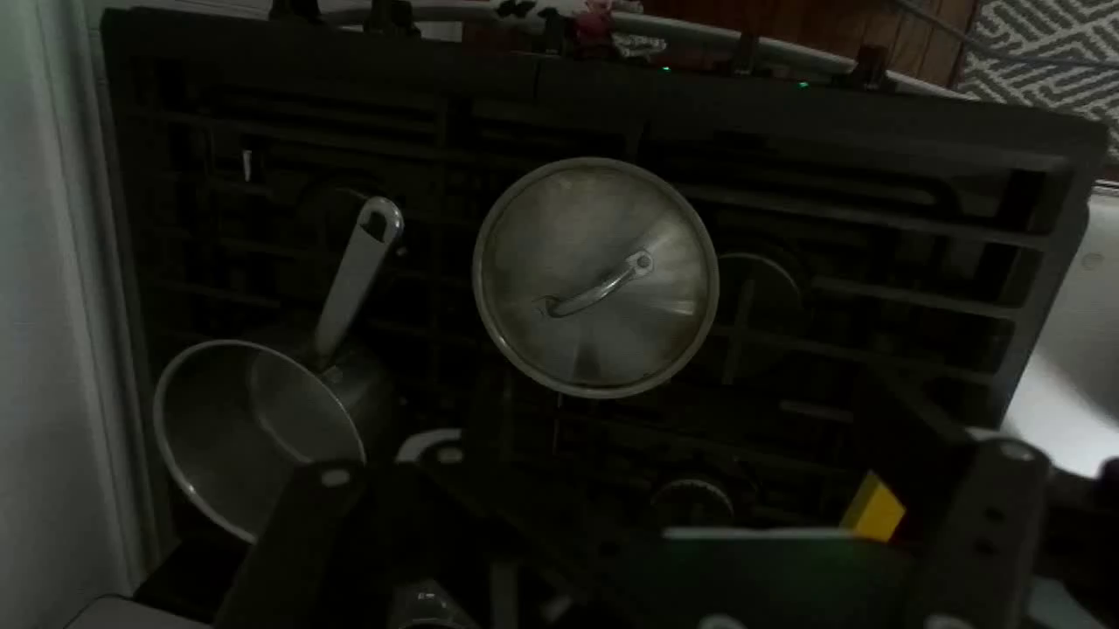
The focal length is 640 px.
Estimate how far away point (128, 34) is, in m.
0.535
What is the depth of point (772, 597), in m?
0.084
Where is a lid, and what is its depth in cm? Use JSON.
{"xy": [580, 250], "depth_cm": 49.7}
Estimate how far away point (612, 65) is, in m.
0.458
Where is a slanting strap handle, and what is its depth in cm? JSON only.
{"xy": [601, 293], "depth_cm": 46.9}
